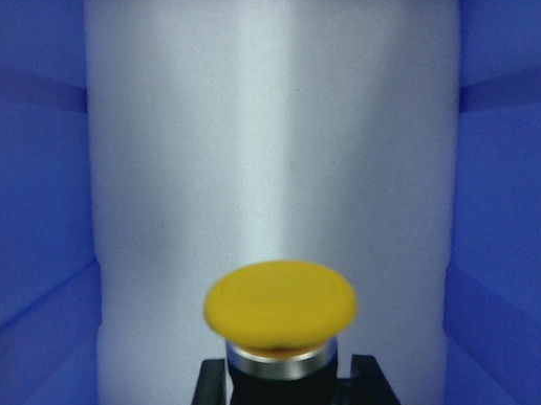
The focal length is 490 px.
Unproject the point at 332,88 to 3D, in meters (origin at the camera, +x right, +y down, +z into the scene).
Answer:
(0.029, -0.053, 0.228)

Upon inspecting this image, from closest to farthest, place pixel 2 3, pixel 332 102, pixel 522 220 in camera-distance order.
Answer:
pixel 2 3, pixel 522 220, pixel 332 102

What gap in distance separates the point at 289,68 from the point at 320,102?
21 millimetres

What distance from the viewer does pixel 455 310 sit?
22.8 centimetres

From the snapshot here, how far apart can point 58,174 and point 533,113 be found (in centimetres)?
18.0

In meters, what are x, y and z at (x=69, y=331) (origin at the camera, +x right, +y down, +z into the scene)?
(-0.086, 0.055, 0.206)

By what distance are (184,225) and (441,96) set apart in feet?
0.442

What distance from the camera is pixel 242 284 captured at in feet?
0.475

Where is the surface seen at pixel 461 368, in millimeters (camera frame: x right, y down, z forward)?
(88, 77, 226)

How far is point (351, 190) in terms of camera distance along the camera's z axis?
0.233 metres

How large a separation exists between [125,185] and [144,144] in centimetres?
2.2

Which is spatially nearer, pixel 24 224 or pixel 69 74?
pixel 24 224

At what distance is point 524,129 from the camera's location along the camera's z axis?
17.7 cm

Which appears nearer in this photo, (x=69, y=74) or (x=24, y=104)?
(x=24, y=104)

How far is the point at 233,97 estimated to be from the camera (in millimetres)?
228

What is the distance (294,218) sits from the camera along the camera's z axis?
23.5 cm

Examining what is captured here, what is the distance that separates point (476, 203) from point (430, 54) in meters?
0.071

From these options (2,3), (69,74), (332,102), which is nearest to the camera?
(2,3)

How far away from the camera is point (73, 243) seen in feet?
0.698

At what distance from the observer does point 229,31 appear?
0.225 meters

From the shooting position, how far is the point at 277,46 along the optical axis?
22.5cm

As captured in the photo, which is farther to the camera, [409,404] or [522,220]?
[409,404]

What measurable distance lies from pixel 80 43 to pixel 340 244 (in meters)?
0.151
